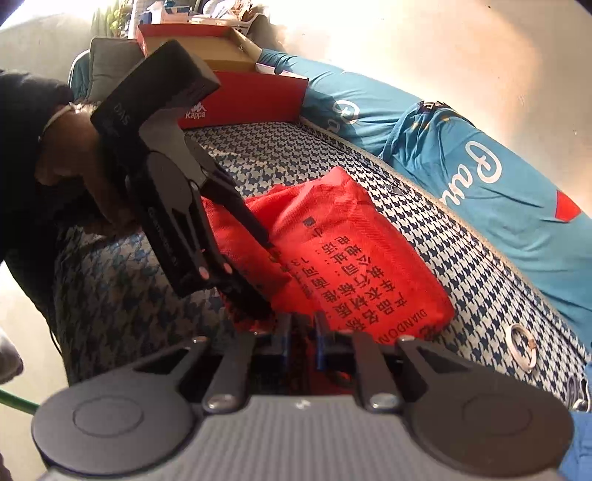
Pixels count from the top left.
How far is pixel (91,207) from where the picture was taken? 15.1 cm.
How far off is pixel (155,53) from pixel (184,39)? 74.3 cm.
Tell me by how much pixel (393,262) is farther from the camera than pixel (176,477). 20.4 cm.
Work out how far pixel (516,217) is from the camera's viewpoint. 33.7 cm.
